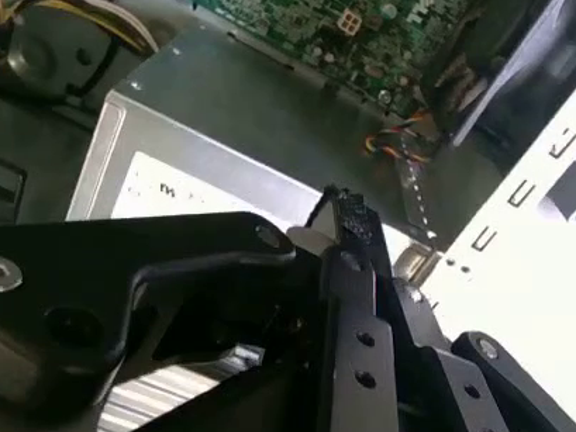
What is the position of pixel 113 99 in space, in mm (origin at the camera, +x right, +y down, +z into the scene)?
(-63, -42, 209)

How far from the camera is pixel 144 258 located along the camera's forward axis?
0.292ft

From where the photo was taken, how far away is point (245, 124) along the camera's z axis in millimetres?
241

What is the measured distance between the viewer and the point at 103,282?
0.080m

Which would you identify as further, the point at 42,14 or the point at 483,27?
the point at 42,14

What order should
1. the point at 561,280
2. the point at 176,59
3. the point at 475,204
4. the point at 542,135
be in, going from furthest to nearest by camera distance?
1. the point at 561,280
2. the point at 176,59
3. the point at 475,204
4. the point at 542,135

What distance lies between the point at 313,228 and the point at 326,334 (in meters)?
0.064

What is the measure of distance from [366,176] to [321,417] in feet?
0.644

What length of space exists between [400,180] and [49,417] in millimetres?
229

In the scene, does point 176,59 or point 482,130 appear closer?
point 482,130

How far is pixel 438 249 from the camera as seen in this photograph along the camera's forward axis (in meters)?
0.221

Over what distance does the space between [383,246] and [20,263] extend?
8.7 cm

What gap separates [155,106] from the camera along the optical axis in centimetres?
21.4

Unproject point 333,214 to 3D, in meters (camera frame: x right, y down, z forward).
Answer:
(0.012, 0.000, 0.145)

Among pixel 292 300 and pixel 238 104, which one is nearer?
pixel 292 300

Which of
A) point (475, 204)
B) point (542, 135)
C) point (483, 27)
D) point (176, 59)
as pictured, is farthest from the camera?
point (176, 59)

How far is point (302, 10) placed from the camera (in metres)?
0.325

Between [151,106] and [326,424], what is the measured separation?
0.168m

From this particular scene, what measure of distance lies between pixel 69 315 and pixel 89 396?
1.1 centimetres

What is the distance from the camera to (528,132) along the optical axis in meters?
0.195

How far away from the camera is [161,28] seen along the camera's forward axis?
0.345 meters

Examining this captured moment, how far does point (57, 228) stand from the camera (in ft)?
0.283

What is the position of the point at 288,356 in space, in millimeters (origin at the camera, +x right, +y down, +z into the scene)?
(0, 26, 100)
